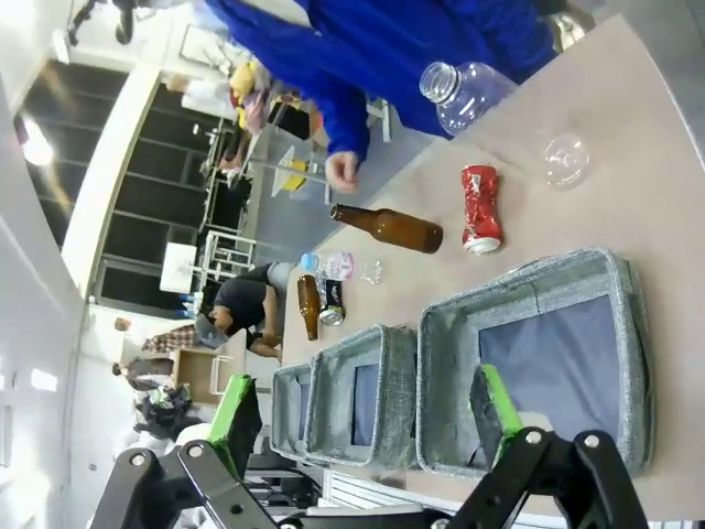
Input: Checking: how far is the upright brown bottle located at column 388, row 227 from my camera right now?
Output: 618 millimeters
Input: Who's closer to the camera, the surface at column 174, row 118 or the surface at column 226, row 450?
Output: The surface at column 226, row 450
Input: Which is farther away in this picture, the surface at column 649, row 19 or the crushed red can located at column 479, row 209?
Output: The surface at column 649, row 19
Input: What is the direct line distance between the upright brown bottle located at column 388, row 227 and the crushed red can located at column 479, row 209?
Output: 150 millimeters
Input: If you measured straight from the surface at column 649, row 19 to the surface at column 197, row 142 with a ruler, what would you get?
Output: 5545 millimeters
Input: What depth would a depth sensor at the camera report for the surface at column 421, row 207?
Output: 733 millimeters
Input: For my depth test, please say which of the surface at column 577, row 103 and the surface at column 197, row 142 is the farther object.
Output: The surface at column 197, row 142
